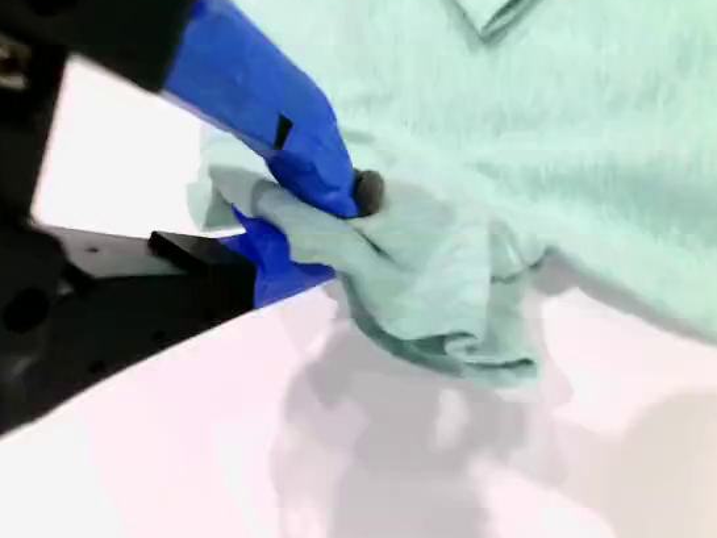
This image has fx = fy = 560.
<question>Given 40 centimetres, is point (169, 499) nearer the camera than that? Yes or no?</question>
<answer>Yes.</answer>
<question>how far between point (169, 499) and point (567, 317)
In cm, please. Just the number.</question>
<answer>17.5</answer>
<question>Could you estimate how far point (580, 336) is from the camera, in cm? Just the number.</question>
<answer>11.9</answer>
